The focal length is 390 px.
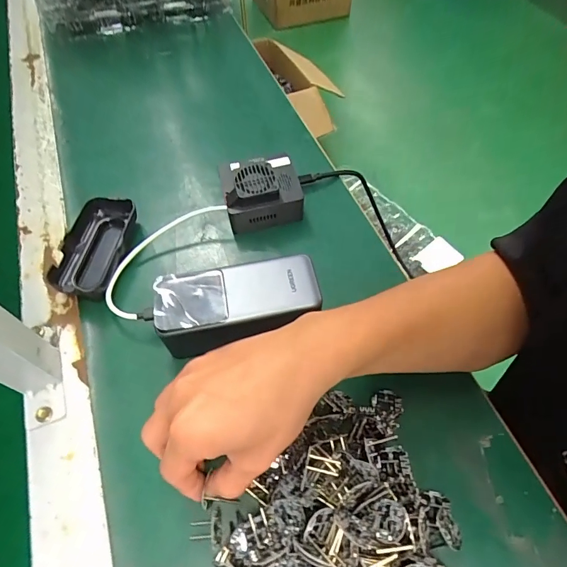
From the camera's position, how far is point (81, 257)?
37.9 centimetres

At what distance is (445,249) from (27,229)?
0.842 m

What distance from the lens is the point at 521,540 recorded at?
0.265 metres

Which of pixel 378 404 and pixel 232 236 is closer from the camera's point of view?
pixel 378 404

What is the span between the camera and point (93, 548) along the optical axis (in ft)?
0.872

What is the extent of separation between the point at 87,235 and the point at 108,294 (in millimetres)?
77

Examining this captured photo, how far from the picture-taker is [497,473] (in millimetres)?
288

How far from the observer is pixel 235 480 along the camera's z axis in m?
0.238

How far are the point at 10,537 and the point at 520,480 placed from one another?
38.8 centimetres

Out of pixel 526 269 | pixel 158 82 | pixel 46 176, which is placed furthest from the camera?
pixel 158 82

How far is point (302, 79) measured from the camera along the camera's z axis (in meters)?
1.311

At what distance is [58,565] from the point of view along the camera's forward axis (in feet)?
0.855

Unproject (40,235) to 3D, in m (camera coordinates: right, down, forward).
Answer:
(-0.248, -0.049, 0.401)

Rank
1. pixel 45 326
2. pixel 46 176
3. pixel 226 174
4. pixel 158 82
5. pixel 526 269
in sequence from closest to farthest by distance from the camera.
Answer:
1. pixel 526 269
2. pixel 45 326
3. pixel 226 174
4. pixel 46 176
5. pixel 158 82

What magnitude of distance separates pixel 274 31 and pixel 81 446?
1355mm

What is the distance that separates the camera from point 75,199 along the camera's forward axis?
16.78 inches

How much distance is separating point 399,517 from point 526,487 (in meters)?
0.119

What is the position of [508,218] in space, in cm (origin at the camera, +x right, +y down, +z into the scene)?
(75.6, -21.9, 132.3)

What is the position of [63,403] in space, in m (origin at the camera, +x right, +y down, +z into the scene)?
(-0.176, 0.096, 0.315)

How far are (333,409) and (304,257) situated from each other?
0.399 ft

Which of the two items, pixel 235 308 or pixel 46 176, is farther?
pixel 46 176

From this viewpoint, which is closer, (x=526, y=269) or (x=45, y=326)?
(x=526, y=269)

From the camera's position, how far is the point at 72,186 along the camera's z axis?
440mm
